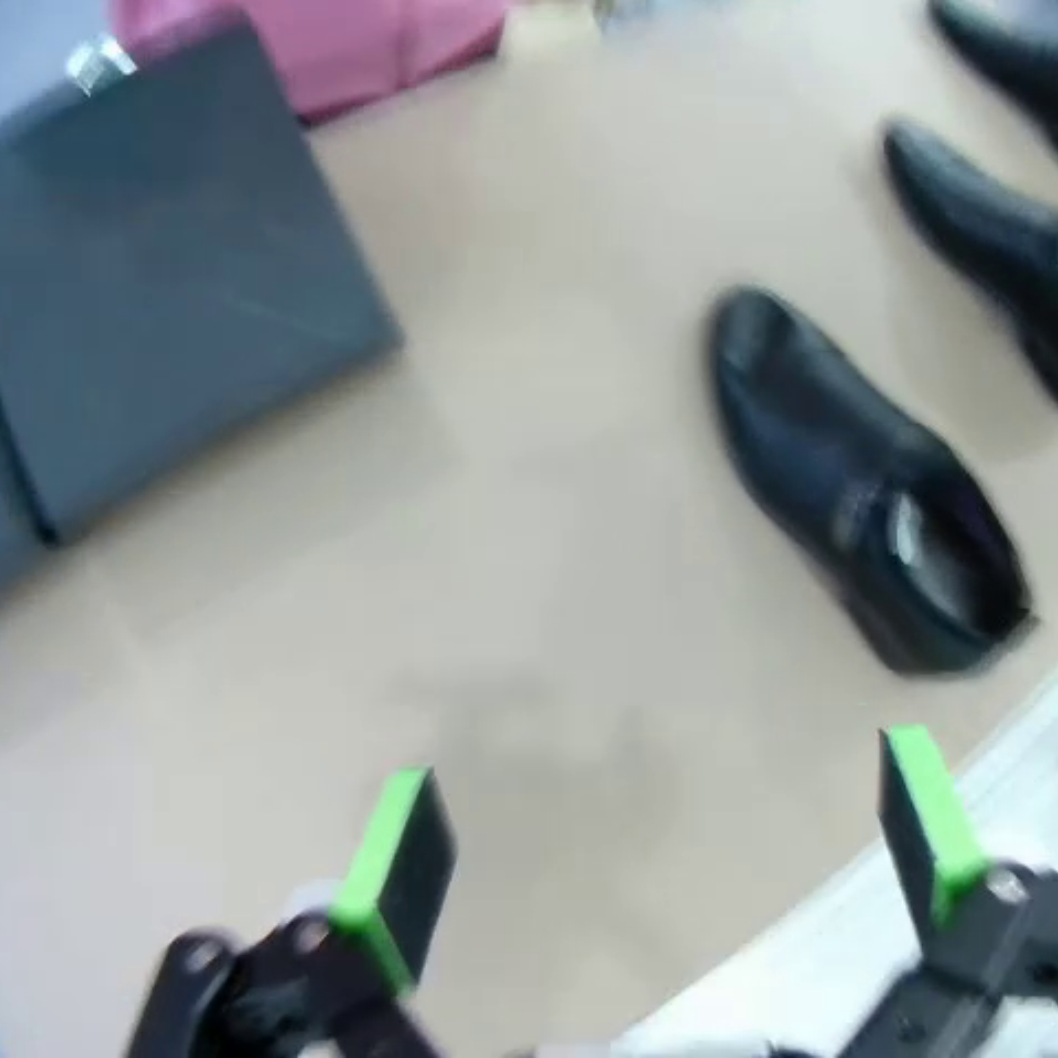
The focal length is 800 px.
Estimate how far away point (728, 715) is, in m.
0.44
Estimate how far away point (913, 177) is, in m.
0.53
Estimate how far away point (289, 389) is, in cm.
37.4
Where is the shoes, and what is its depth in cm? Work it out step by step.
Position in the image: (867, 508)
Endpoints: (789, 532), (922, 426)
Size in the image = sqrt((922 - 789)**2 + (532 - 426)**2) = 170 px
Physical size ~ 9.4 cm
Distance from the camera = focal length * physical size / size in the image = 800 * 9.4 / 170 = 44.2 cm
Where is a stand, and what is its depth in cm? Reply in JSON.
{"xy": [142, 289], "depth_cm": 34.3}
